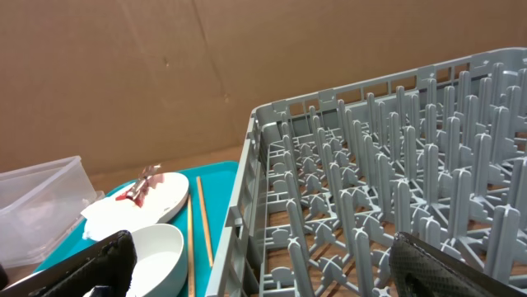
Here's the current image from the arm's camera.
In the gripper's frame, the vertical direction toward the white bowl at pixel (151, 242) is down.
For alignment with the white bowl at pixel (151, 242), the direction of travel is left.
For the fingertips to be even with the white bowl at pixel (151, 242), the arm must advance 203 mm.
